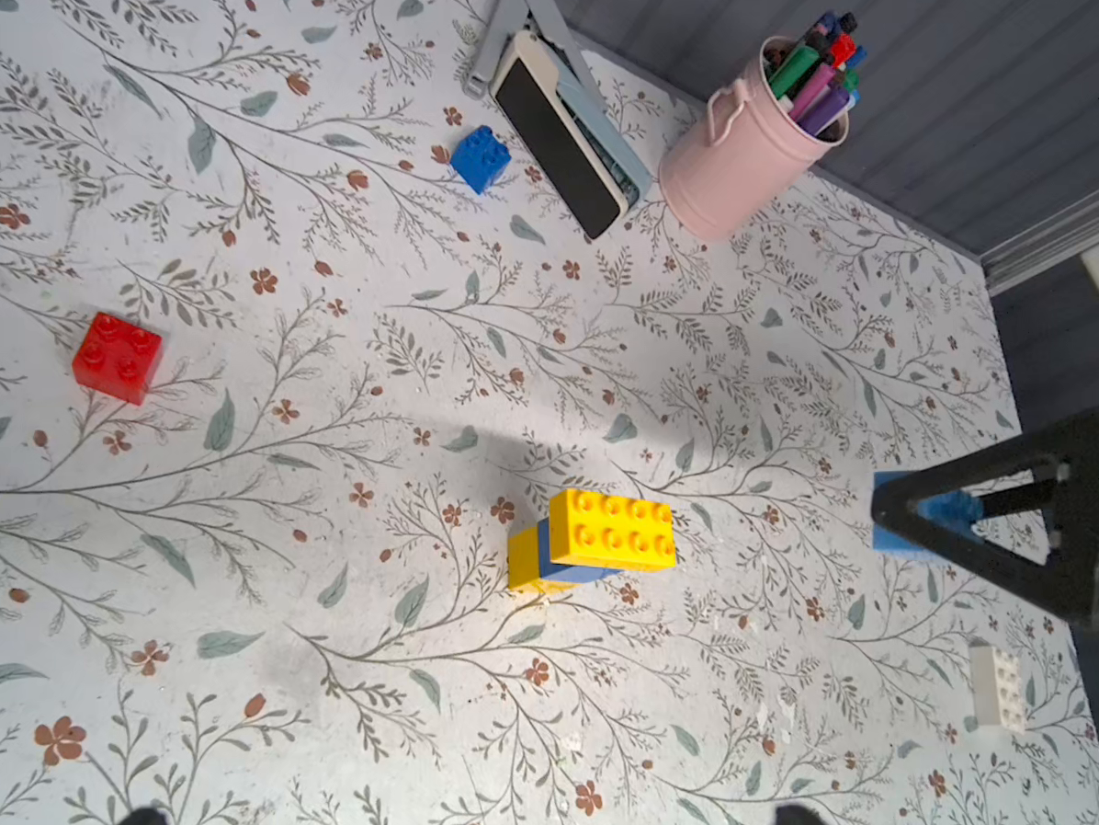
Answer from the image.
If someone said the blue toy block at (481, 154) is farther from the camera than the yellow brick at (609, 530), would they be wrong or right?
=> Right.
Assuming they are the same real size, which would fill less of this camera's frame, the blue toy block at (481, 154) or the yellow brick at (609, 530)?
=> The blue toy block.
